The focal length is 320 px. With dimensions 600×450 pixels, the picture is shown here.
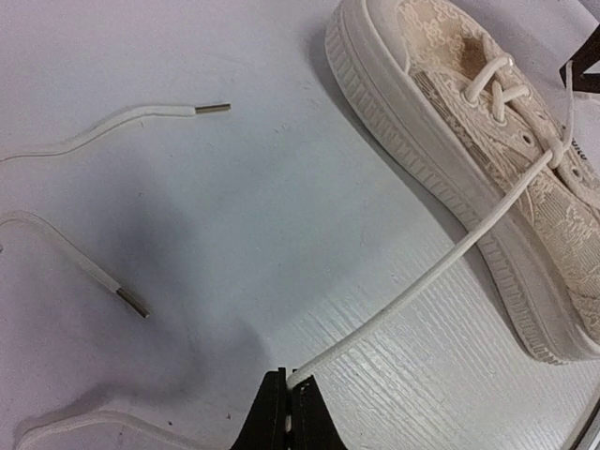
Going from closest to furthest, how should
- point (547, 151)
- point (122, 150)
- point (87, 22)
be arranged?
point (547, 151)
point (122, 150)
point (87, 22)

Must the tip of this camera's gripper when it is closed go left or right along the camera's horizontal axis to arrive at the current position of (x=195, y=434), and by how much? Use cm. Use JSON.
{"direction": "left", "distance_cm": 4.3}

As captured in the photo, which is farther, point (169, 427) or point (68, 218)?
point (68, 218)

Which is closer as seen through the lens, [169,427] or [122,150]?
[169,427]

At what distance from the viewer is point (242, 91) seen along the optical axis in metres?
0.164

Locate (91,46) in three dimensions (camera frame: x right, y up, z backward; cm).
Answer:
(-13.9, 12.0, -16.9)

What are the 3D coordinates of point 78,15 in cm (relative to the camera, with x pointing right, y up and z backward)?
(-17.0, 16.2, -17.8)

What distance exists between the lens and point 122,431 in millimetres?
111

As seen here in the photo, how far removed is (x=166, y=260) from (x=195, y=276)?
0.016m

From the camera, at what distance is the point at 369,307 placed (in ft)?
0.454

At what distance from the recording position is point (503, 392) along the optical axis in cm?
13.0

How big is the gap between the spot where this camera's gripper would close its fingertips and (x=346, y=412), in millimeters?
52

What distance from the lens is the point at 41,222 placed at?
5.27 inches

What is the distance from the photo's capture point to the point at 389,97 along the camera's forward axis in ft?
0.437

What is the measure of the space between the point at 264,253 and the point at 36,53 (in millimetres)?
232

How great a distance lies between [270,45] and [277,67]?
0.80 inches

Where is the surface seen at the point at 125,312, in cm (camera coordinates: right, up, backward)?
(-7.6, -4.2, -12.8)

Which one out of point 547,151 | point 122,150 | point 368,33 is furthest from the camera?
point 122,150

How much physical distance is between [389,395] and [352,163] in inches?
4.49

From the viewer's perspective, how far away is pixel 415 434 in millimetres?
122

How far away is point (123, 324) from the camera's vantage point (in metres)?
0.126

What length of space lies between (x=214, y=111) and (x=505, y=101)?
14.6 cm

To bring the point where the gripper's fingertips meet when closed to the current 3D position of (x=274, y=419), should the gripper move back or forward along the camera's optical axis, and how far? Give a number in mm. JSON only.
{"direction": "back", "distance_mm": 28}

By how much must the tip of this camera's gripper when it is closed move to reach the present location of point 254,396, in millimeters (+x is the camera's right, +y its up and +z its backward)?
(-17, -25, -30)

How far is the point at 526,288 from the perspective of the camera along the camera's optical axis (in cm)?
12.2

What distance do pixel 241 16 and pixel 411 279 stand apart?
19.2 cm
